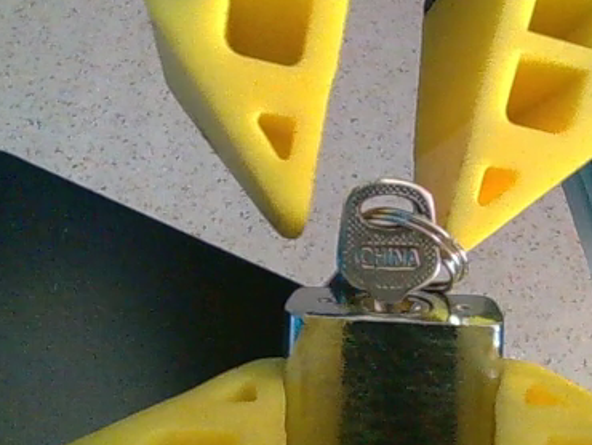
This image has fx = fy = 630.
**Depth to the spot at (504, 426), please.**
0.075 m

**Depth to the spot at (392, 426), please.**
0.080 m

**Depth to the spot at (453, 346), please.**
0.078 m

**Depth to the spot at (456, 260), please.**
0.082 m

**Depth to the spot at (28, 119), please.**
0.414 m

